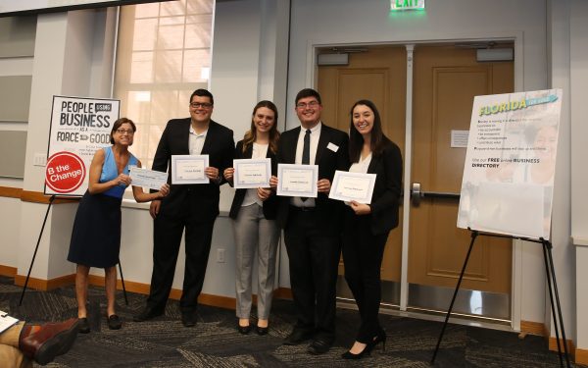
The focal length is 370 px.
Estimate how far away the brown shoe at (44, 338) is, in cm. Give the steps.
Opposite edges: (18, 338), (76, 338)
Real size parallel to the image plane ≈ 22.3 cm
Apparent size = 76 − 18 = 58 px
Distance = focal length × real size ÷ apparent size = 370 × 22.3 ÷ 58 = 142.3 cm
